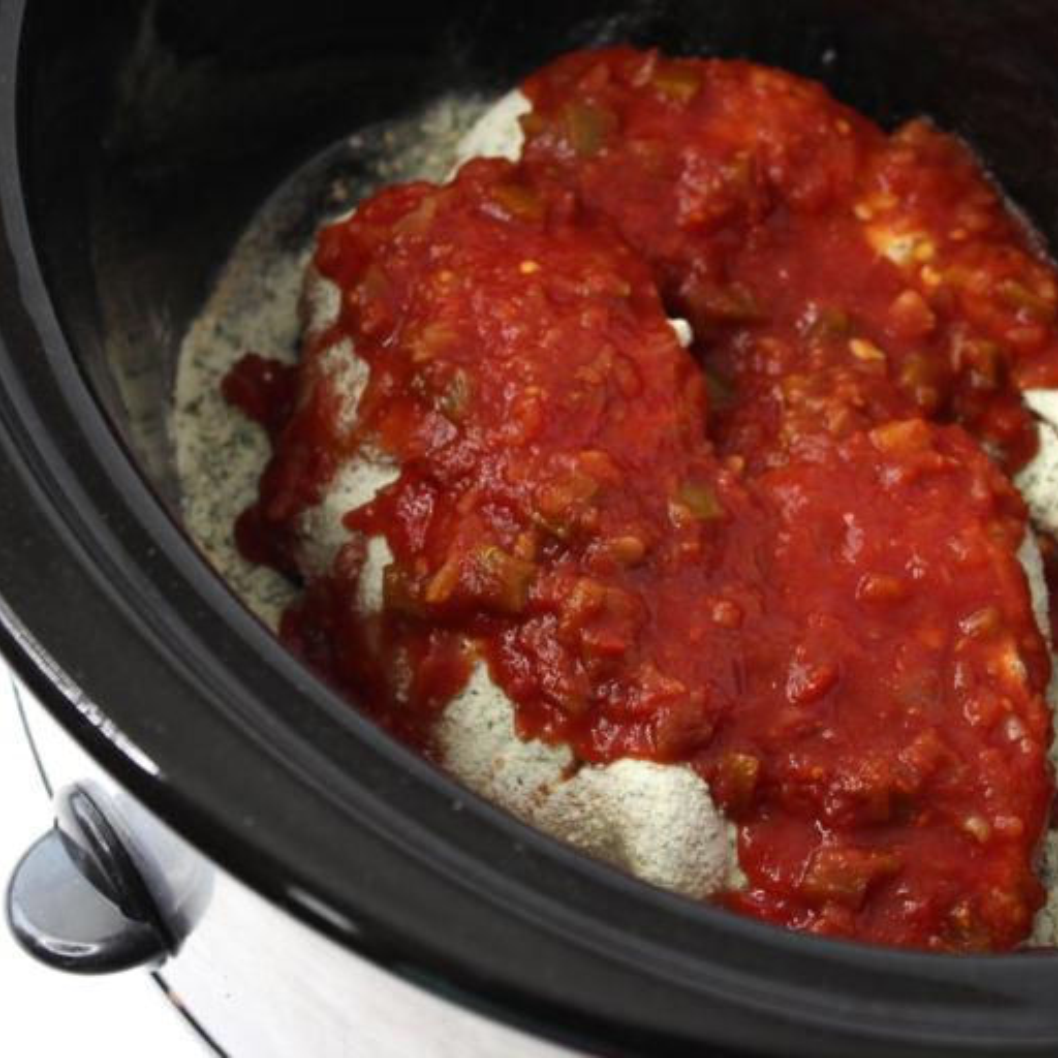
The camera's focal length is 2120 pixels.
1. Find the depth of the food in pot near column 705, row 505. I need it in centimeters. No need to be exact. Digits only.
41
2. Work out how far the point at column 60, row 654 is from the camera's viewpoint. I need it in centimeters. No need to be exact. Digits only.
32
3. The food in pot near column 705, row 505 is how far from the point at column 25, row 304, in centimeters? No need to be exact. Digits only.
13
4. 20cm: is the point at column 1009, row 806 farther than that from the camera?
Yes
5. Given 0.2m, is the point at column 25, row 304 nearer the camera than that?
No
